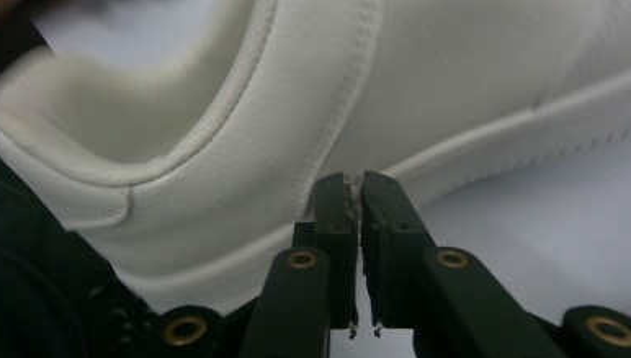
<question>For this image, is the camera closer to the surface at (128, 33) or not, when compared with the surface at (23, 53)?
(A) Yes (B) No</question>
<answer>A</answer>
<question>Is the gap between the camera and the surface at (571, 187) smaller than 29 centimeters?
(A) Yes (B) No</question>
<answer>A</answer>
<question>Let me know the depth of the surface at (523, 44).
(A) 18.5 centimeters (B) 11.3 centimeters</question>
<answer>B</answer>
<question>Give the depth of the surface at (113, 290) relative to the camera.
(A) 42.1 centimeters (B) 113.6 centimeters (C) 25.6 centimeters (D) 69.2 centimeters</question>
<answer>C</answer>
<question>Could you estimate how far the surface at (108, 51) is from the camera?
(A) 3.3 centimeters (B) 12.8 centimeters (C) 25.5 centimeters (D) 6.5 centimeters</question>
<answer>C</answer>
